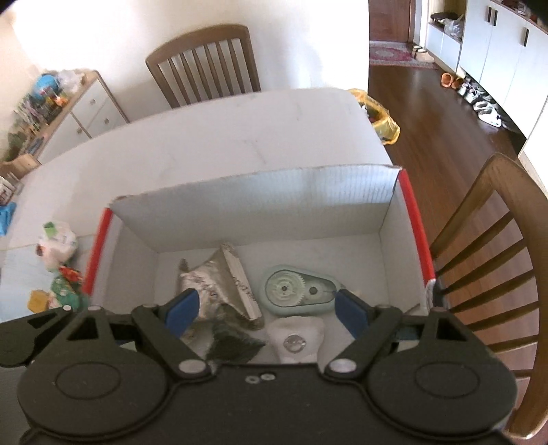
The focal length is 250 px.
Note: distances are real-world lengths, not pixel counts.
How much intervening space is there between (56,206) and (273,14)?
1.03 meters

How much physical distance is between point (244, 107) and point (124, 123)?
1090mm

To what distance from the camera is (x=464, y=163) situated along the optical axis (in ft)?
3.80

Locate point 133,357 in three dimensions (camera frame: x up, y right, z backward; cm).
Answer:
(-3.2, -3.6, -5.4)

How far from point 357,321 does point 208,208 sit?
0.17 meters

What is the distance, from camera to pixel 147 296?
0.27 metres

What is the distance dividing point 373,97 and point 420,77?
68.5 cm

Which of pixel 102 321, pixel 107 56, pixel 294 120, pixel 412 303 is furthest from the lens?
pixel 107 56

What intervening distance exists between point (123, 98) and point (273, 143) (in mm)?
1174

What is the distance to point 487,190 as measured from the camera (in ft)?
1.06

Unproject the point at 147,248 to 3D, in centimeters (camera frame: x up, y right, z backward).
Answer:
(-1.7, -14.9, -28.8)

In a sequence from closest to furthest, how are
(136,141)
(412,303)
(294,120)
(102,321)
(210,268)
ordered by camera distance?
(102,321), (412,303), (210,268), (294,120), (136,141)

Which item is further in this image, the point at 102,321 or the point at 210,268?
the point at 210,268

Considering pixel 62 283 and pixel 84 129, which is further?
pixel 84 129

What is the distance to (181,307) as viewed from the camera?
10.6 cm

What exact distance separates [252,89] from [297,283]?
1.03 m

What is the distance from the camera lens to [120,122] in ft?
3.60

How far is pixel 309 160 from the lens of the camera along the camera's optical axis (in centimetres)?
34.1

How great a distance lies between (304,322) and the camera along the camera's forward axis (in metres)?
0.22

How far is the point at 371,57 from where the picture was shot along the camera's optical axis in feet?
5.90

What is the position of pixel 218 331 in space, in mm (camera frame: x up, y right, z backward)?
(-89, -46, -216)

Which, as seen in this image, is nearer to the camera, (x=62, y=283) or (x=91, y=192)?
(x=62, y=283)

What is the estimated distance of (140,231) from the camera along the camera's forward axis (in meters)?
0.26
